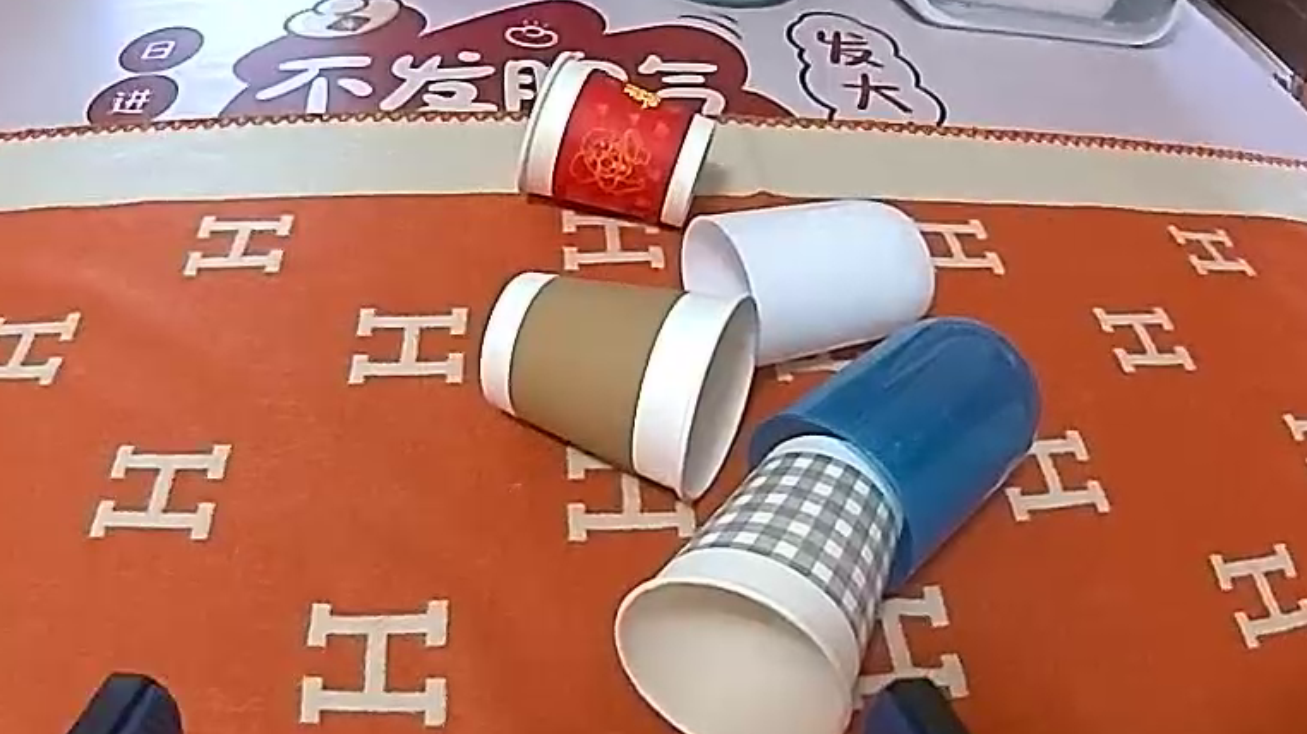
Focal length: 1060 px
How much distance lies between the white cup at [843, 271] and the red cup at [604, 148], point to point?
A) 0.13 m
B) 0.02 m
C) 0.07 m
D) 0.04 m
Answer: A)
Ranking the white cup at [843, 271] and the red cup at [604, 148] by distance from the camera, which comes out farther?
A) the red cup
B) the white cup
Answer: A)
How wide is the red cup at [604, 148] where the fingers would close on it?
A) 0.02 m
B) 0.04 m
C) 0.08 m
Answer: C)
